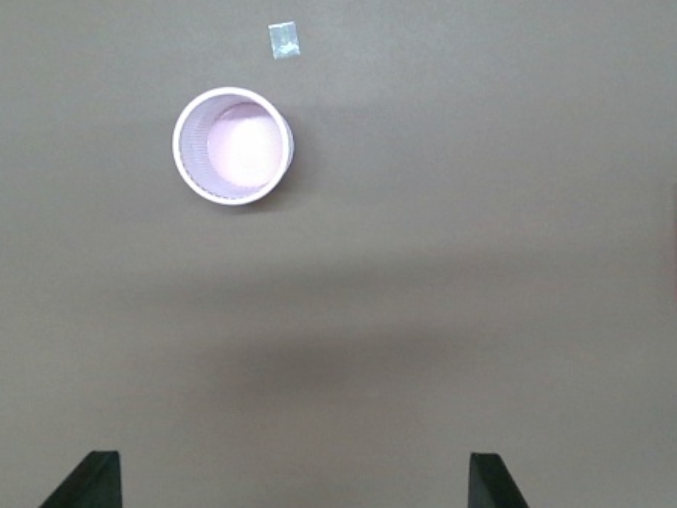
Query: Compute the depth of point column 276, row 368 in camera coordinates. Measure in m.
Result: 0.590 metres
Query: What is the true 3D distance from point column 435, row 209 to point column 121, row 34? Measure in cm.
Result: 33.2 centimetres
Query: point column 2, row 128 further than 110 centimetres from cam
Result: No
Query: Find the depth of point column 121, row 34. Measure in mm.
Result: 531 millimetres
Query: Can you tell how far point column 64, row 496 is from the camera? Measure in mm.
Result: 126 millimetres
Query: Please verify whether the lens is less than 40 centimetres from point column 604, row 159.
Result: No
